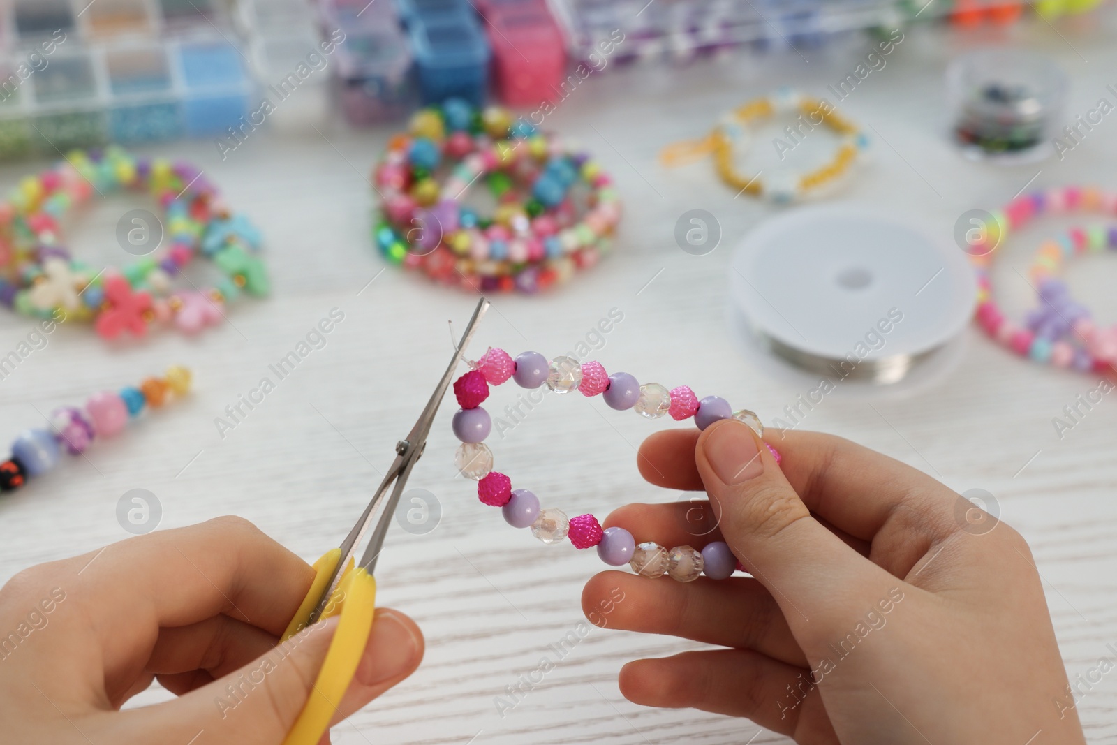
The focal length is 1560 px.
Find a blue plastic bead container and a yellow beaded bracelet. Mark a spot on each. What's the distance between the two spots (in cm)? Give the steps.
Blue plastic bead container: pixel (450, 58), depth ~ 64.3 cm
Yellow beaded bracelet: pixel (761, 113), depth ~ 65.7 cm
Gap across the image ~ 13.1 cm
Depth gap = 65.7 - 64.3 = 1.4 cm
Distance = sqrt(gap across the image**2 + depth gap**2) = sqrt(13.1**2 + 1.4**2) = 13.2 cm
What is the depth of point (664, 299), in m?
0.570
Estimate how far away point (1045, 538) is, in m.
0.495
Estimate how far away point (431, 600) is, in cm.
48.0
